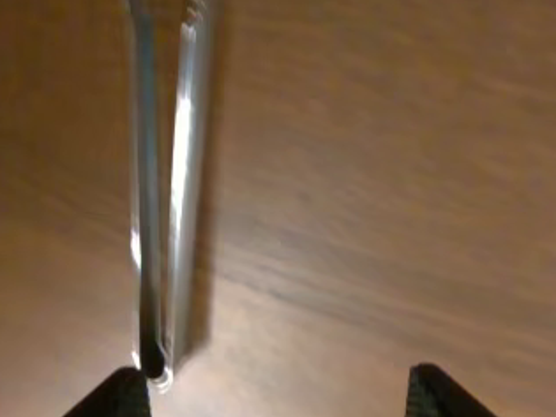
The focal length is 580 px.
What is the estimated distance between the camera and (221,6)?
22.4 centimetres

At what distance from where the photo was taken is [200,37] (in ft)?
0.766

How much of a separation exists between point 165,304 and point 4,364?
0.592 feet

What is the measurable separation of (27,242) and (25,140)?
0.215 feet

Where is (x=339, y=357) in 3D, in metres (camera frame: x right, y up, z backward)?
(0.027, -0.066, -0.254)

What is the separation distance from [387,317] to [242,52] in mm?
122

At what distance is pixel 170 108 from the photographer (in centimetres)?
25.3

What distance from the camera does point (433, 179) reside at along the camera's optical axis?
0.206m

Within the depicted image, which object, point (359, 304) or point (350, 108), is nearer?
point (350, 108)

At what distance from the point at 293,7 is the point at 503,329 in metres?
0.142

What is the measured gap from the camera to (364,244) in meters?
0.229

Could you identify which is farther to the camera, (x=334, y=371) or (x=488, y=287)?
(x=334, y=371)

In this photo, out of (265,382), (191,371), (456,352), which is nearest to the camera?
(456,352)

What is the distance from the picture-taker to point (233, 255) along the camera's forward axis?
26.4 centimetres

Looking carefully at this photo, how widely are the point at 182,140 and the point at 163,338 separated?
10.8 cm

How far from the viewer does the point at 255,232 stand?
253 mm

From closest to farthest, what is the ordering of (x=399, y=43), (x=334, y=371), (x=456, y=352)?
(x=399, y=43)
(x=456, y=352)
(x=334, y=371)

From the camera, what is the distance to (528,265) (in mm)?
199

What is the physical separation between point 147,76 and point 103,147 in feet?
0.160

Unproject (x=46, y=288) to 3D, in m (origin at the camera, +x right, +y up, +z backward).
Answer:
(-0.138, -0.048, -0.345)

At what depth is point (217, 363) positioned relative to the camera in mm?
293

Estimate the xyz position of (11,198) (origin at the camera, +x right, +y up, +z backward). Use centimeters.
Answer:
(-15.5, 0.6, -33.3)
